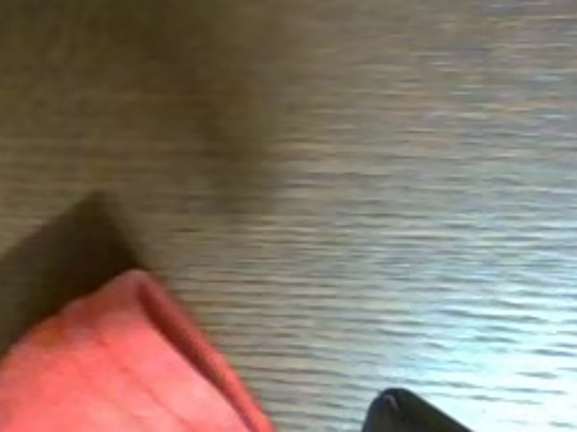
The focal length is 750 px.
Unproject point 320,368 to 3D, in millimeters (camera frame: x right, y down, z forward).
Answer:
(5, 26, 137)

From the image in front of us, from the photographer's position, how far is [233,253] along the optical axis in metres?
0.129

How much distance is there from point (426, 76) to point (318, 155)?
0.80 inches

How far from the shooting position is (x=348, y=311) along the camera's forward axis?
13.4 centimetres

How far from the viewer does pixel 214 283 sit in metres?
0.131

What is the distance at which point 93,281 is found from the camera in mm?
129

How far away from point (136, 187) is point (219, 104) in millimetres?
20

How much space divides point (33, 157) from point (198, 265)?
3.4cm

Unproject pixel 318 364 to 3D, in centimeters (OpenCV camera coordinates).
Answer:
(0.4, 2.5, 13.7)

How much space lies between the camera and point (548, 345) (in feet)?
0.452

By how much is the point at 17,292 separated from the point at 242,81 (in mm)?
55

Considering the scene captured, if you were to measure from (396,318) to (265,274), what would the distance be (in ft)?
0.075

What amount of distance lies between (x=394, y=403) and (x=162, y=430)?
0.053 m

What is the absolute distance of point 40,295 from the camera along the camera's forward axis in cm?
12.9

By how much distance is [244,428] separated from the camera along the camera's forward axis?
0.444 ft

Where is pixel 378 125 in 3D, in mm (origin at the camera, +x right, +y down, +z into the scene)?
(14, -15, 124)

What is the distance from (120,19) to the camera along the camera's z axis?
0.115m

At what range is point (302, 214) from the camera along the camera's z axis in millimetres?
128

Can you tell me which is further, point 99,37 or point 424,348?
point 424,348
